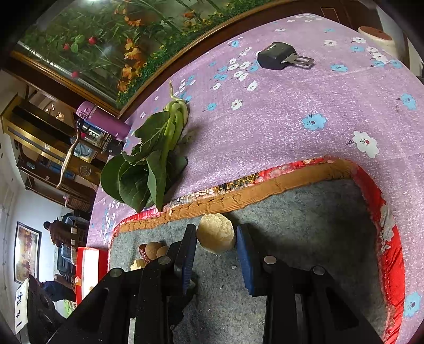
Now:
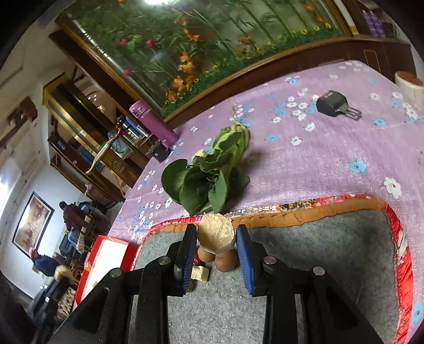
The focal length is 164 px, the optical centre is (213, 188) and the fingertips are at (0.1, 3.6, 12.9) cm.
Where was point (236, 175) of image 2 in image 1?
[173, 158]
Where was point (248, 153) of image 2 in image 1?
[187, 129]
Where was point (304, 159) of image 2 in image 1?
[246, 124]
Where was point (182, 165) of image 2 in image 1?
[120, 162]
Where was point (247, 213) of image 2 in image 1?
[185, 200]
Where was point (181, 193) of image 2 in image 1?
[120, 191]
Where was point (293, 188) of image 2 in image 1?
[231, 162]
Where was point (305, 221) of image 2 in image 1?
[246, 204]
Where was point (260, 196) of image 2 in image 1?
[197, 178]
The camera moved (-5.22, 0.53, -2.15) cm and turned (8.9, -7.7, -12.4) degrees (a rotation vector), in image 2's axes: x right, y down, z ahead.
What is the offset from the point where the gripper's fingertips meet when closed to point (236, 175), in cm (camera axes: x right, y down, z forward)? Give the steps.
Same point in image 1: (173, 158)
Lens distortion: small
Corrected for the turn = (173, 158) rotated by (-8.9, 7.7, 12.4) degrees = (200, 179)
Disparity in x = 200 − 236 = -36 px
Pixels from centre = 200 − 213 = -13 px
Depth = (focal length × move right − pixels from centre × move ahead) / disparity = (164 × (-5.22) − (-13) × (-2.15)) / (-36) = (-856.08 − 27.95) / (-36) = -884.03 / (-36) = 24.6 cm
Right of the camera = (x − centre x) × depth / focal length = (236 − 213) × 24.6 / 164 = 3.5 cm
Down from the camera = (y − centre y) × depth / focal length = (175 − 188) × 24.6 / 164 = -2.0 cm
From the fingertips = (right, down, depth) − fingertips = (3.5, -2.0, 24.6) − (0.1, 3.6, 12.9) = (3.4, -5.6, 11.7) cm
Between the fingers? no
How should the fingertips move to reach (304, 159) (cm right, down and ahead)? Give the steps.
Same point in image 1: (246, 124)
Lens distortion: too large to triangulate
Estimated depth ≈ 19.6 cm
Right of the camera ≈ 12.4 cm
Down from the camera ≈ -4.0 cm
From the fingertips = (right, down, depth) − fingertips = (12.4, -4.0, 19.6) − (0.1, 3.6, 12.9) = (12.3, -7.6, 6.7) cm
Between the fingers? no
